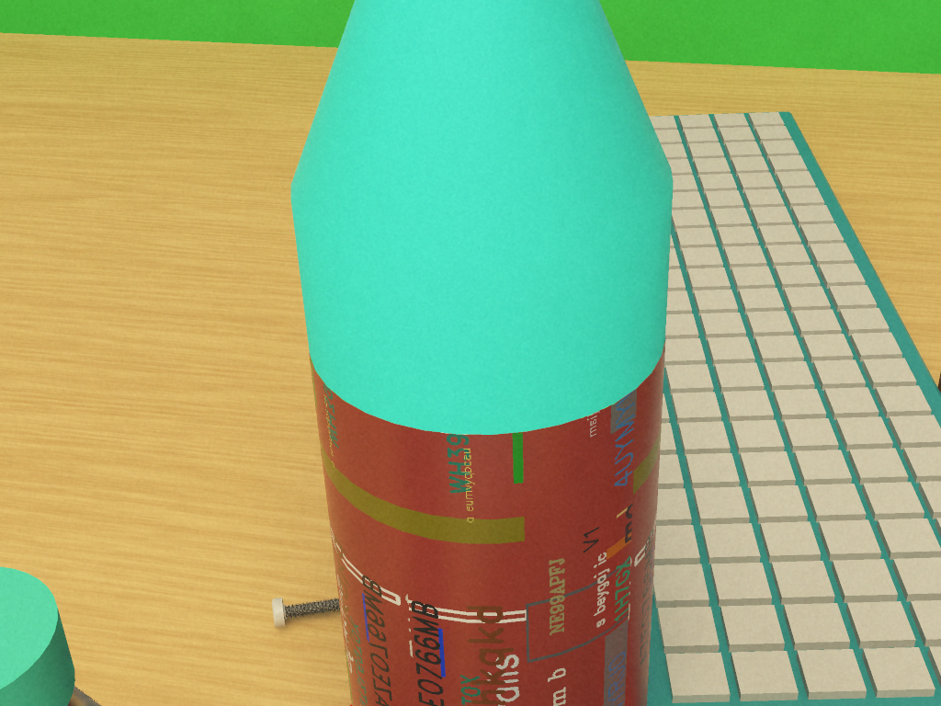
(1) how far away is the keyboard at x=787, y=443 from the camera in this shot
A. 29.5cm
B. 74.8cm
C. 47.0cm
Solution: C
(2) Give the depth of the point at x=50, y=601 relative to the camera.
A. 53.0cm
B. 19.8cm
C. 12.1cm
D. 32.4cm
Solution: B
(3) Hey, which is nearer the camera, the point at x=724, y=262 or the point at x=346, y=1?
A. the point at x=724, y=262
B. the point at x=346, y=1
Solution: A
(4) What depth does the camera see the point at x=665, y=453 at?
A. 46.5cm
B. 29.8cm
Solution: A
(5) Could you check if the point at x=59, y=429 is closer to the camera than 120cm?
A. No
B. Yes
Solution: B
